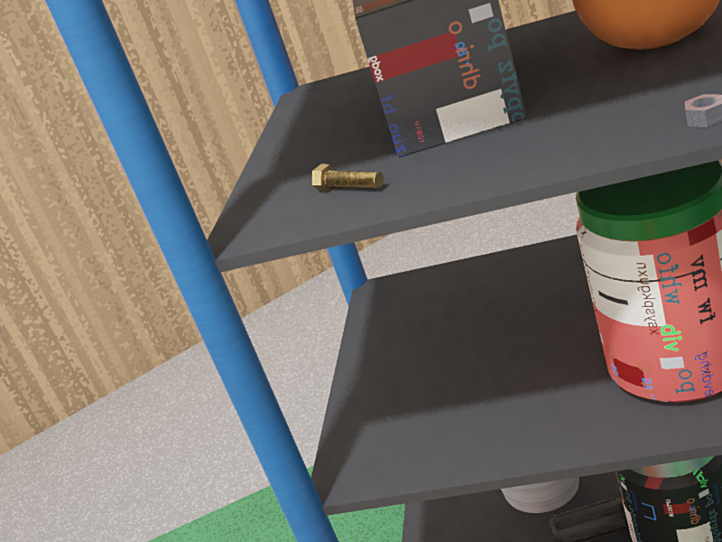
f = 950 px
range to the bolt at 342,179 = 47.6 centimetres
pixel 670,509 range from camera = 56.2 centimetres
camera range gap pixel 282,132 over the nut at 704,110 = 17.8 centimetres
the bolt at 342,179 / the jar at 658,280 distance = 16.5 centimetres
pixel 150,171 z-depth = 42.6 centimetres
the jar at 658,280 depth from viewpoint = 47.4 centimetres
pixel 430,510 depth from viewpoint = 74.0 centimetres
pixel 76,145 observed depth = 274.1 centimetres
